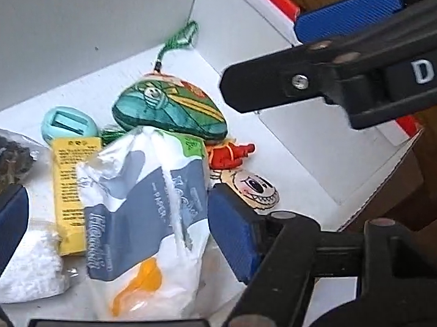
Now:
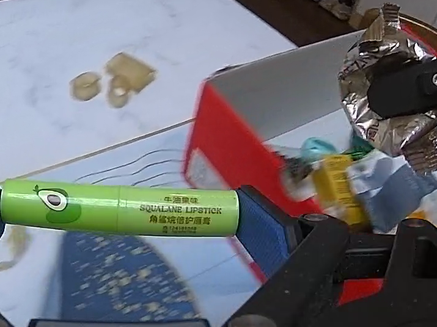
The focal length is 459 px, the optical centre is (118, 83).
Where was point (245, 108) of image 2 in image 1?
out of view
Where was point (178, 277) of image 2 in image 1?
out of view
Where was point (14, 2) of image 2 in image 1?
out of view
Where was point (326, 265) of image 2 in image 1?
on the gripper
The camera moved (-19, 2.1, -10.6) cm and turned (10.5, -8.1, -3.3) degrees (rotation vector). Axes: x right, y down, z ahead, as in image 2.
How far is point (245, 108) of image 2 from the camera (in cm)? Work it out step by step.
Match in image 1: out of view, so can't triangulate
Estimated depth ≈ 38.2 cm
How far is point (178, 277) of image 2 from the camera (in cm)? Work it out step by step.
Match in image 1: out of view, so can't triangulate
Estimated depth ≈ 32.4 cm
